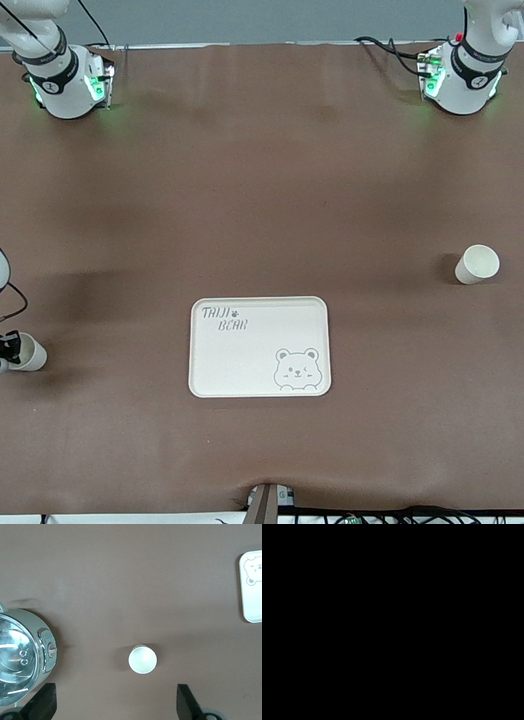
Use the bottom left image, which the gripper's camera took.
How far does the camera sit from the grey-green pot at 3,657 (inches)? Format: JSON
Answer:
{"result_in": 22.2}
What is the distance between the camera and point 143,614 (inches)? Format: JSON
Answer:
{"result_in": 25.3}
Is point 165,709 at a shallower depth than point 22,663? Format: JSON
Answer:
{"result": false}
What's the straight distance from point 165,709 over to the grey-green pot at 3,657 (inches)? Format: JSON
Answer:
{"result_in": 20.2}
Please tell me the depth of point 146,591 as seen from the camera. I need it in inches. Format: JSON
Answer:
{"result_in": 25.0}
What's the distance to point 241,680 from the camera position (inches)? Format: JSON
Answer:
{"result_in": 26.4}
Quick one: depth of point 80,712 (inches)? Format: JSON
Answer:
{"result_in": 26.1}
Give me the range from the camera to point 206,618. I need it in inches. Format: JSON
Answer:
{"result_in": 25.5}
